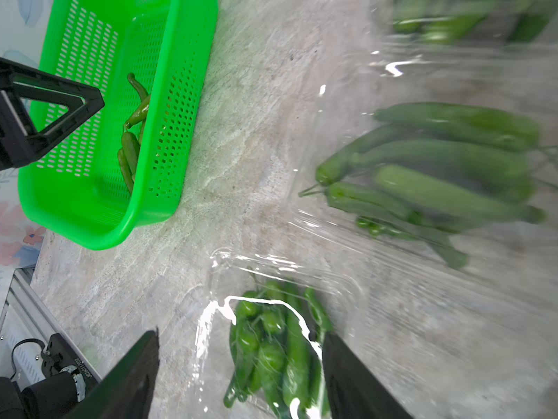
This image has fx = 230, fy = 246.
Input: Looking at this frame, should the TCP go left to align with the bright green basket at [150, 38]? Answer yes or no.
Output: yes
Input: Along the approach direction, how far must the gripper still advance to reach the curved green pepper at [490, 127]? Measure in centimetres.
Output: around 10 centimetres
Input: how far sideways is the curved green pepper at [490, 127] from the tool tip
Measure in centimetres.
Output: 16 centimetres right
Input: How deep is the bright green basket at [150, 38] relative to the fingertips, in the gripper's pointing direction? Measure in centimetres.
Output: around 39 centimetres
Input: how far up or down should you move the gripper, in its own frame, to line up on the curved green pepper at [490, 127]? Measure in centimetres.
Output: 6 centimetres up
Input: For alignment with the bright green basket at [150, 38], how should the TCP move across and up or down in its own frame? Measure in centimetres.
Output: 16 centimetres left, 15 centimetres up
